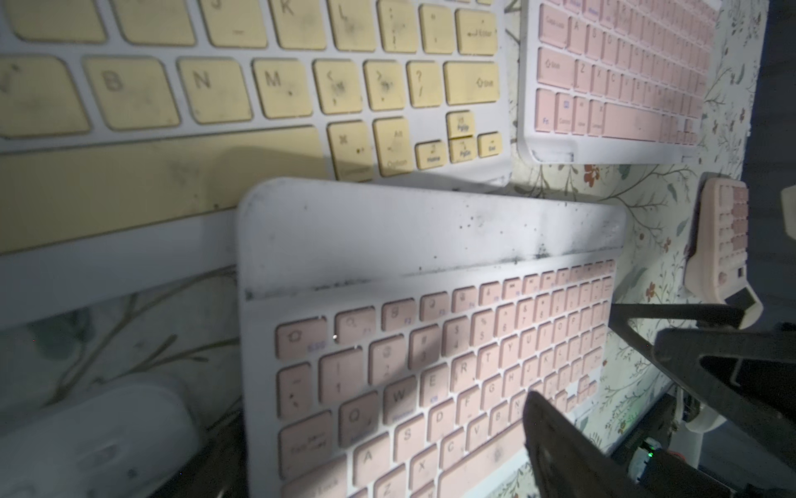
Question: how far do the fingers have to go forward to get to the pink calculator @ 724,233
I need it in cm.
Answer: 19.8 cm.

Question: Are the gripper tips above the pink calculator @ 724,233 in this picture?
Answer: Nope.

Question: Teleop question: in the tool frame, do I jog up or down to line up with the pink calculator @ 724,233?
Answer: Down.

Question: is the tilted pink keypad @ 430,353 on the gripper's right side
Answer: Yep.

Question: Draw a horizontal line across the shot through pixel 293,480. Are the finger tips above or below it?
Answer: Above.

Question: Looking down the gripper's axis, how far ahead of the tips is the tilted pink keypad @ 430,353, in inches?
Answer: 0.7 in.

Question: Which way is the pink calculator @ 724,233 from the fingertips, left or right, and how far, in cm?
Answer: 33.6 cm right.

